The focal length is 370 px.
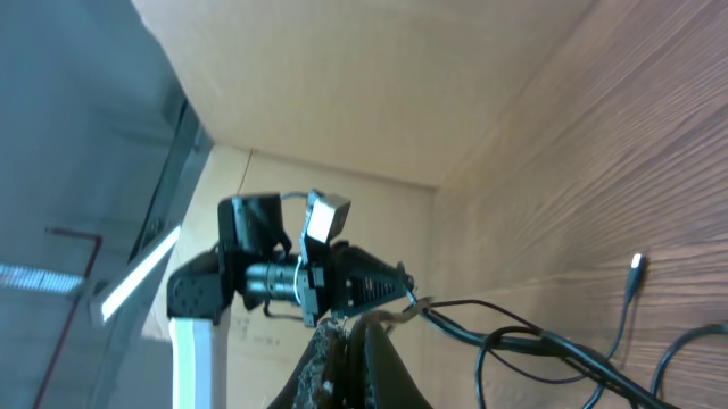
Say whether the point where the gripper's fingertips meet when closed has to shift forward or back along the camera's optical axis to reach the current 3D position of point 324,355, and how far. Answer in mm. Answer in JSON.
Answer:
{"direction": "back", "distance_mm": 22}

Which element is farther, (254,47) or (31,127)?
(31,127)

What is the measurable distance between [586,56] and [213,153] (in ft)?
3.68

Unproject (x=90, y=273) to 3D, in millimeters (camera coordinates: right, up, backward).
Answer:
(-2480, -645, -3355)

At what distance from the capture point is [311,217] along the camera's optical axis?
37.5 centimetres

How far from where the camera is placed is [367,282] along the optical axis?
1.242ft

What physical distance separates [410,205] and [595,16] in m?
0.83

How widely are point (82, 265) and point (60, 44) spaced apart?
1.87m

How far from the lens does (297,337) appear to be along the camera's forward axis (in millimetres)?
1169

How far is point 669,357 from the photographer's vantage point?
1.069 feet

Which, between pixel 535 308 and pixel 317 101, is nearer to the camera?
pixel 535 308

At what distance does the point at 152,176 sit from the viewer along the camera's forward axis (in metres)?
3.61

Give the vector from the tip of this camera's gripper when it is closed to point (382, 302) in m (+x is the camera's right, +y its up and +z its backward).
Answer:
(0.022, -0.067, -0.283)

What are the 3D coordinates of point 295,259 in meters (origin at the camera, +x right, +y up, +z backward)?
(-0.072, -0.062, -0.408)

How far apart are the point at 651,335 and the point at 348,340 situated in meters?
0.40

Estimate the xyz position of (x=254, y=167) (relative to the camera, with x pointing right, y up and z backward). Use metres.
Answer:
(-0.367, 0.122, -1.271)

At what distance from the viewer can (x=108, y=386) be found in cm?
325.4

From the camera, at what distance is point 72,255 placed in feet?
10.57

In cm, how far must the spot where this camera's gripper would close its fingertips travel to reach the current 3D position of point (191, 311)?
37.1

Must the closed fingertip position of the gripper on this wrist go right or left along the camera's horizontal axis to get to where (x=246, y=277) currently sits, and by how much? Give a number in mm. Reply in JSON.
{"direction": "left", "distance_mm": 128}

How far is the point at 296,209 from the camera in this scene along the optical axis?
4.111 feet

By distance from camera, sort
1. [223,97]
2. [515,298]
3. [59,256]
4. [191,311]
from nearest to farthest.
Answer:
1. [191,311]
2. [515,298]
3. [223,97]
4. [59,256]

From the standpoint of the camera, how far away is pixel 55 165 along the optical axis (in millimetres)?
2949

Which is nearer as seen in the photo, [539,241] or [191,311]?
[191,311]

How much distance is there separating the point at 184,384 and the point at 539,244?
0.51m

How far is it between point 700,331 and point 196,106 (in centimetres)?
118.2

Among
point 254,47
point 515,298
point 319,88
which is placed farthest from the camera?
point 319,88
